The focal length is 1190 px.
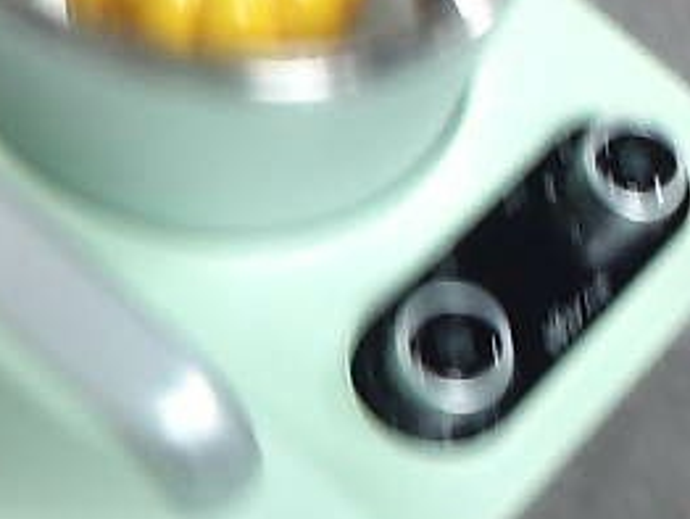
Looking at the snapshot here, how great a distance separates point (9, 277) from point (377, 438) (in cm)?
11.2

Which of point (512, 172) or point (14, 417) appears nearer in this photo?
point (14, 417)

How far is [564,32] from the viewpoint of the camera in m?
0.389

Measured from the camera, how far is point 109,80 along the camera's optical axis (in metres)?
0.266

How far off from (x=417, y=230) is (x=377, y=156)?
0.139 feet

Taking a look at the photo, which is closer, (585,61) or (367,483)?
(367,483)

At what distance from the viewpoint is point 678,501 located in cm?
38.7

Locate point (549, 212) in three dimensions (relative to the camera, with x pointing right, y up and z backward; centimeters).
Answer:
(6.2, 1.4, -35.8)

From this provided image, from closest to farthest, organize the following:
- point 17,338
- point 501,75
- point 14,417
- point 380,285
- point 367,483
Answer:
point 17,338, point 14,417, point 367,483, point 380,285, point 501,75

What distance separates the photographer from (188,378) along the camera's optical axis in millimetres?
253

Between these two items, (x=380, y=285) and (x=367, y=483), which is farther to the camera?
(x=380, y=285)

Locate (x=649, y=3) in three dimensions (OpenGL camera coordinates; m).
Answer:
(0.121, 0.102, -0.474)

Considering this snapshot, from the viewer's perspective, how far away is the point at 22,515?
270 millimetres

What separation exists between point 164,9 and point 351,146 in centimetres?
6.2

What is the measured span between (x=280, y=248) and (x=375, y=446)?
0.205 feet

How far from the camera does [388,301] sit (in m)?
0.340

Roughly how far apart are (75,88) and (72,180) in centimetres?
5.5

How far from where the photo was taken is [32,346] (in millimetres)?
254

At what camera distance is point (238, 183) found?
30.1 cm

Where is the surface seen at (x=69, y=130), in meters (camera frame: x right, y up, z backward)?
(-0.065, 0.030, -0.295)

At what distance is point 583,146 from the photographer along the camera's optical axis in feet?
1.166

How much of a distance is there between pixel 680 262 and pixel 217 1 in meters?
0.157

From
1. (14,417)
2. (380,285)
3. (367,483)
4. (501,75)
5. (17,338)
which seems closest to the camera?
(17,338)
